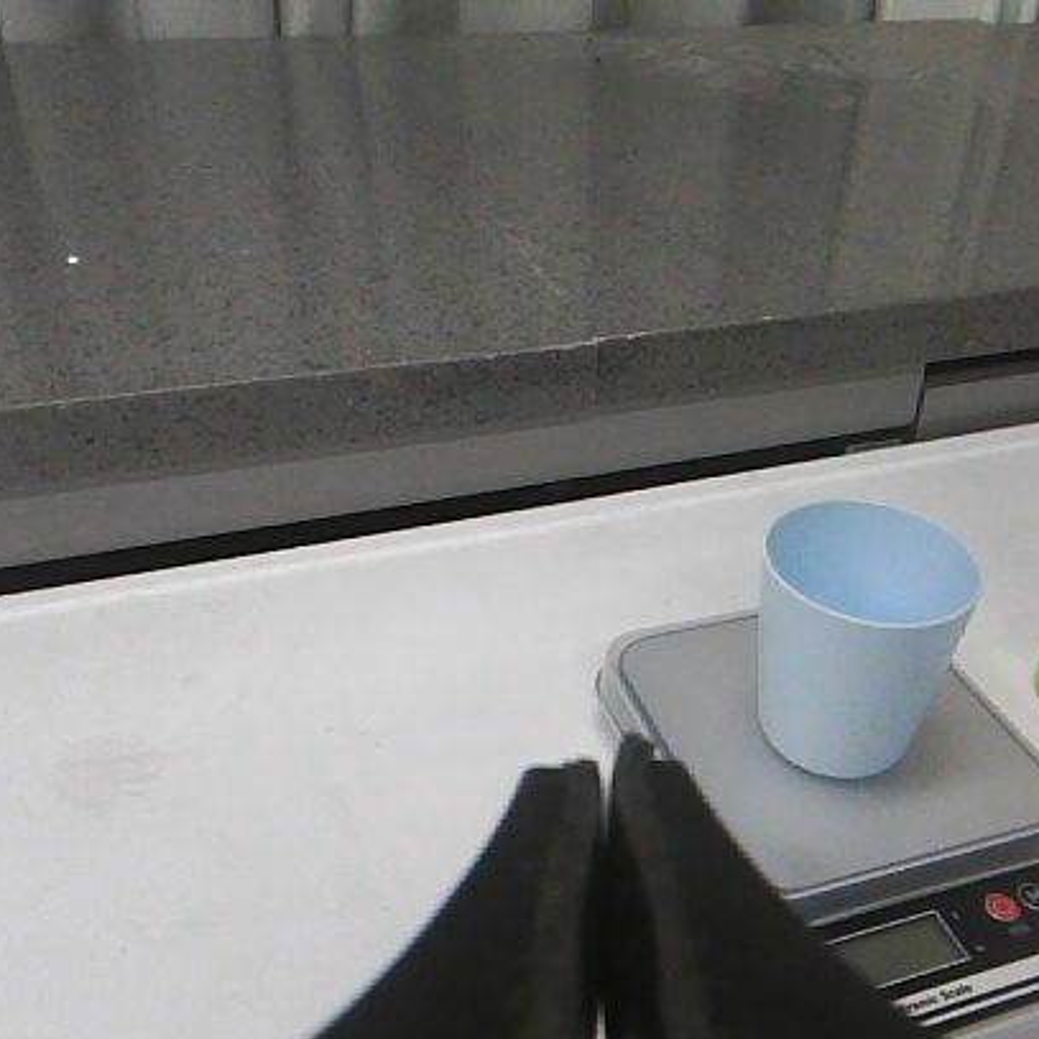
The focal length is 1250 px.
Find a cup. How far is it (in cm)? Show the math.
Position in the image: (869, 588)
Endpoints: (851, 776), (878, 504)
Size in the image = √((878 - 851)² + (776 - 504)²) = 273 px
Real size ≈ 9.9 cm
Depth = focal length × real size / size in the image = 1250 × 9.9 / 273 = 45.3 cm
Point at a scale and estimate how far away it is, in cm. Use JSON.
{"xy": [943, 869], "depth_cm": 44.1}
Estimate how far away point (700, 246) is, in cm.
72.1
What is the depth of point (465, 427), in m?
0.610
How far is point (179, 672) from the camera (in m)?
0.540
